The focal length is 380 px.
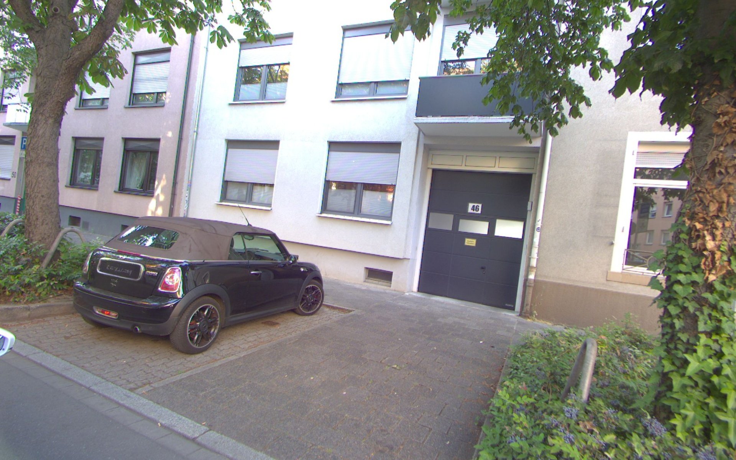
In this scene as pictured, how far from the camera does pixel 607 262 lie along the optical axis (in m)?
7.40

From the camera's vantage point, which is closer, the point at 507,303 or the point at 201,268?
the point at 201,268

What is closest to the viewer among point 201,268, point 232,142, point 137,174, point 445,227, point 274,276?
point 201,268

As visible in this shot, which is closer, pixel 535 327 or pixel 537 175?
pixel 535 327

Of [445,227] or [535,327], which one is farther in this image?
[445,227]

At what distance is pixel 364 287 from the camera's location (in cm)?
941

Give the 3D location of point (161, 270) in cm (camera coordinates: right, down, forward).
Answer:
(-216, 30, 392)

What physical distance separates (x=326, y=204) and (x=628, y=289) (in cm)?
705

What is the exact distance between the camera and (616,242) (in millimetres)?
7358

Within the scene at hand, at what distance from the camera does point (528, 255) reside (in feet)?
26.2

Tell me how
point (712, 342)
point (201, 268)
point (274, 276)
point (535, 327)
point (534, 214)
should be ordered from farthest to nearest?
point (534, 214)
point (535, 327)
point (274, 276)
point (201, 268)
point (712, 342)

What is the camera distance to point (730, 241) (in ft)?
7.02

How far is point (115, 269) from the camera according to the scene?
4064 millimetres

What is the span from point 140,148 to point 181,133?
2379mm

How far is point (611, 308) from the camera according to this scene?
23.9 ft

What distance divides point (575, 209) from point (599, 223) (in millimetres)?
503

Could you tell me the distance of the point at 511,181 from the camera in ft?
28.9

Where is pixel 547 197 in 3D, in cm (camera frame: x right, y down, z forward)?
(371, -85, 788)

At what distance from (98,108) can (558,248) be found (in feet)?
55.0

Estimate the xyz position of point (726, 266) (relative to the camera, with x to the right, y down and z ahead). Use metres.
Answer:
(2.02, 0.14, 2.14)

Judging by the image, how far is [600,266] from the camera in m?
7.45

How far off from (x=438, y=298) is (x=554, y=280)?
8.37 feet

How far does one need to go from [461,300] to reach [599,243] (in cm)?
315
